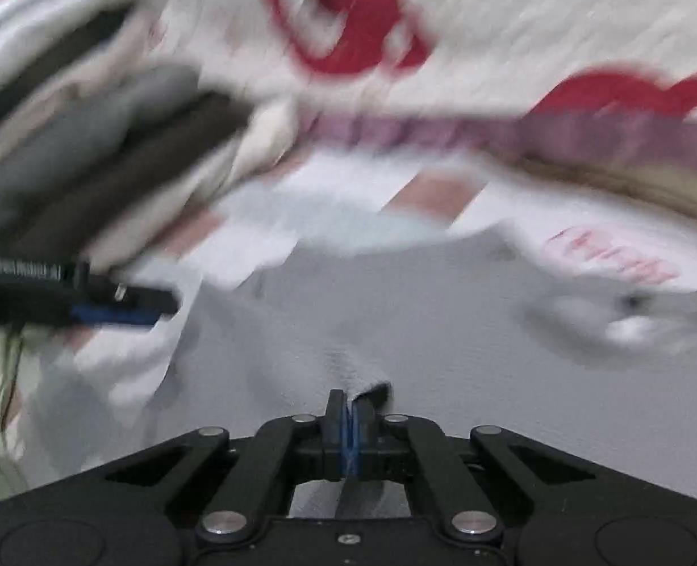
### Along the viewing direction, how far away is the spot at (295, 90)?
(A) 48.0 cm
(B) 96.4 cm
A

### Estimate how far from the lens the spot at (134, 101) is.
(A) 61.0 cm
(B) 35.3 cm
B

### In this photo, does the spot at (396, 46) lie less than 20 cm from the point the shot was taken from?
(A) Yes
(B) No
B

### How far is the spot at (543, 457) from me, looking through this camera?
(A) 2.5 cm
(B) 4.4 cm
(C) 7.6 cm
C

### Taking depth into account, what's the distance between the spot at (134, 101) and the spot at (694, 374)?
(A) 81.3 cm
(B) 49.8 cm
B

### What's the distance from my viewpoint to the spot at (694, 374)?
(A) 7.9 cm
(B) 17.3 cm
B

